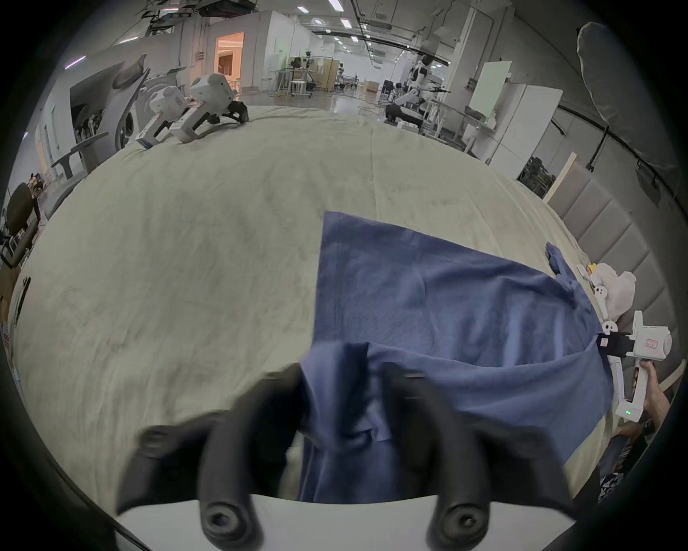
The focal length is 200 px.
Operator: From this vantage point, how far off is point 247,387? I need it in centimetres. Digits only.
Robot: 10.7
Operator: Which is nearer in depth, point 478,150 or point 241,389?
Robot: point 241,389
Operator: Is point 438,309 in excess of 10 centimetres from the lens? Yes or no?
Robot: yes
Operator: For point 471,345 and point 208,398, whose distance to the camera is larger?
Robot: point 471,345
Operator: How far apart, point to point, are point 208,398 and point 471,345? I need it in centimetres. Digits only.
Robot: 20.3
